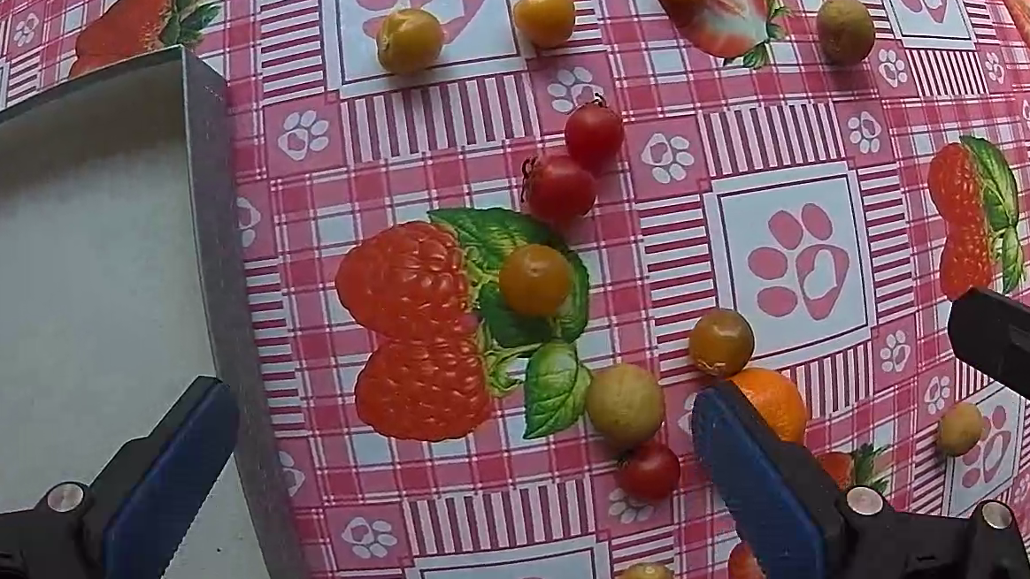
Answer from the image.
How wide must the gripper open to fit around the red cherry tomato near x=591, y=129 in centimetres? Answer: 2.1 cm
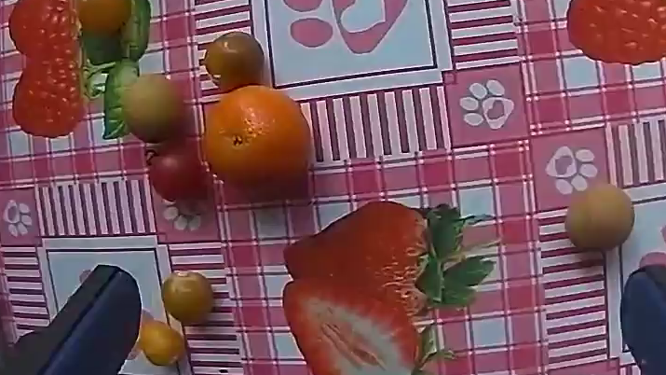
How wide must the gripper open to fit around the orange near x=254, y=142 in centimetres? Answer: 3.8 cm
